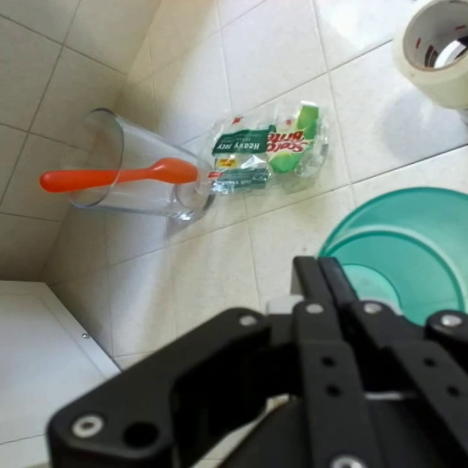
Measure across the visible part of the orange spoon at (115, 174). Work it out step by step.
Real size ≈ 14.2 cm
Edge pixels: (39, 180), (196, 168)
Apparent size = √((196 - 39)² + (180 - 168)²) = 157 px
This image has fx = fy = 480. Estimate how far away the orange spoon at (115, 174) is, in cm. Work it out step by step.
Distance from the camera = focal length · real size / apparent size = 480 · 14.2 / 157 = 43.4 cm
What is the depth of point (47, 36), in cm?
52.6
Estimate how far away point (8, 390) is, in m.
0.421
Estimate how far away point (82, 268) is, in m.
0.623
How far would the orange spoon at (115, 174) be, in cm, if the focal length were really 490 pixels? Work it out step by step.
Distance from the camera = focal length · real size / apparent size = 490 · 14.2 / 157 = 44.3 cm
